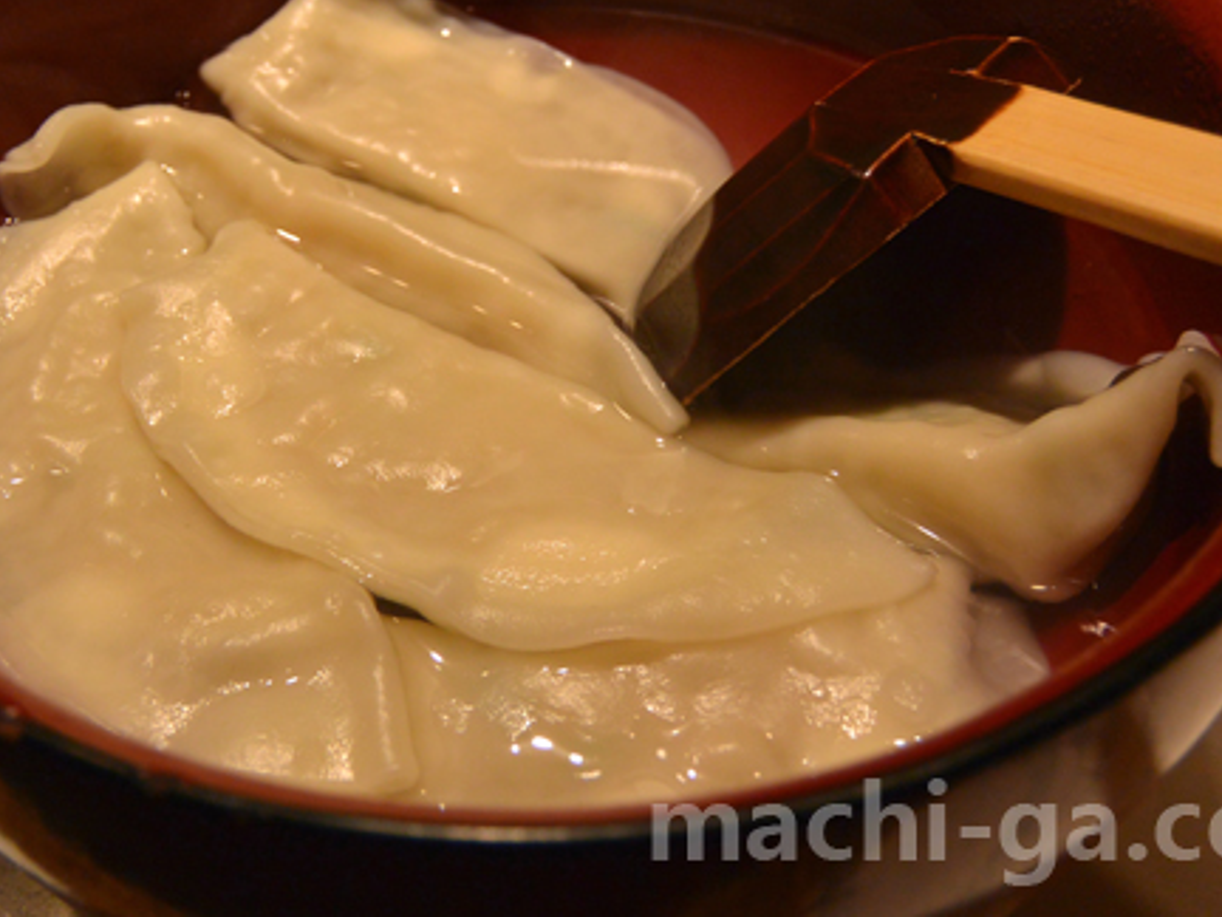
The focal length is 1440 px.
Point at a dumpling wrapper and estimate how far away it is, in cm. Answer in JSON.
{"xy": [473, 468], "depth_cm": 16.1}
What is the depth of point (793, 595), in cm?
14.6
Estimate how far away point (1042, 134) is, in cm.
14.9
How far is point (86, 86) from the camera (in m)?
0.200
